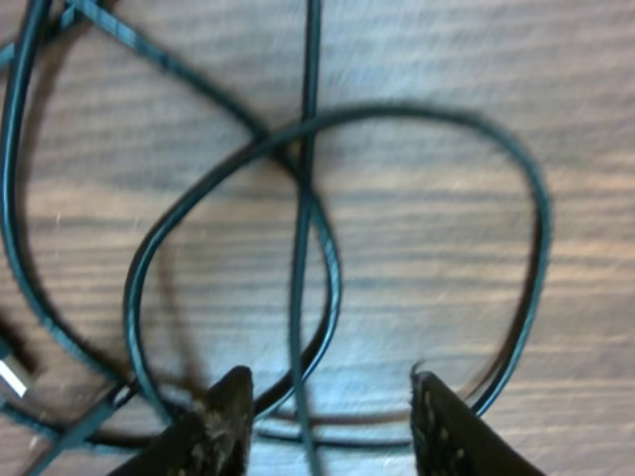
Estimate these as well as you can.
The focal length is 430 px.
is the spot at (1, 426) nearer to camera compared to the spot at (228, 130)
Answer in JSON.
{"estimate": false}
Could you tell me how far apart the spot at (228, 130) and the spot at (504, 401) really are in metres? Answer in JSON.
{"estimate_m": 0.144}
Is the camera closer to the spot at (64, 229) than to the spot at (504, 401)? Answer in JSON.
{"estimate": true}
